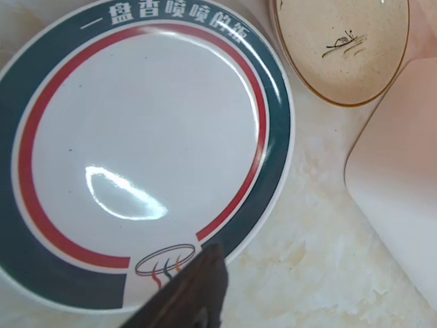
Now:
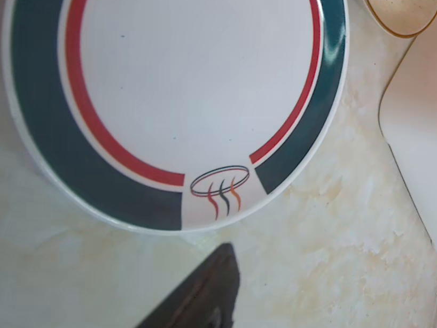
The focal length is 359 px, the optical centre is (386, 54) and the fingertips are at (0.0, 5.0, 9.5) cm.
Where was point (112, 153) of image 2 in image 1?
[60, 247]
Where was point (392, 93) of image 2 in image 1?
[357, 156]
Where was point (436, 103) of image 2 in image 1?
[389, 165]
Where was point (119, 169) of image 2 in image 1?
[66, 259]
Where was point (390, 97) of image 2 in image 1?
[355, 160]
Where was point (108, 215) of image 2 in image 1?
[50, 301]
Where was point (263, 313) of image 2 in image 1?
out of view
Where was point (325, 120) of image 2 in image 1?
[272, 195]
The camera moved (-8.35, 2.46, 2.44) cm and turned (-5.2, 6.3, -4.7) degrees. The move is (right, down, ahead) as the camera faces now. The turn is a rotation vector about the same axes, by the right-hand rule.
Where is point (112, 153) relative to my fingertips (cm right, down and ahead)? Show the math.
Same point in image 1: (60, 247)
Lens distortion: small
With the camera's turn undone = (60, 247) rotated by (5.2, -6.3, 4.7) degrees = (-19, 196)
Disparity in x = -19 - 112 = -131 px
Pixels from centre = -19 - 386 = -405 px
Depth = (focal length * move right - pixels from centre * move ahead) / disparity = (359 * (-8.35) - (-405) * 2.44) / (-131) = (-2997.65 - (-988.2)) / (-131) = -2009.45 / (-131) = 15.3 cm
Right of the camera ≈ -11.7 cm
Down from the camera ≈ 4.0 cm
From the fingertips = (right, down, depth) - fingertips = (-11.7, 4.0, 15.3) - (0.0, 5.0, 9.5) = (-11.7, -1.0, 5.8) cm
Between the fingers? no
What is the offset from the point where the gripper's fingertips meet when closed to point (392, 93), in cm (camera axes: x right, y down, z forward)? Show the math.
Same point in image 1: (357, 156)
Lens distortion: small
With the camera's turn undone = (357, 156) rotated by (5.2, -6.3, 4.7) degrees = (311, 119)
Disparity in x = 311 - 392 = -81 px
Pixels from centre = 311 - 386 = -75 px
Depth = (focal length * move right - pixels from centre * move ahead) / disparity = (359 * (-8.35) - (-75) * 2.44) / (-81) = (-2997.65 - (-183)) / (-81) = -2814.65 / (-81) = 34.7 cm
Right of the camera ≈ 0.7 cm
Down from the camera ≈ 3.5 cm
From the fingertips = (right, down, depth) - fingertips = (0.7, 3.5, 34.7) - (0.0, 5.0, 9.5) = (0.7, -1.5, 25.2) cm
Between the fingers? no
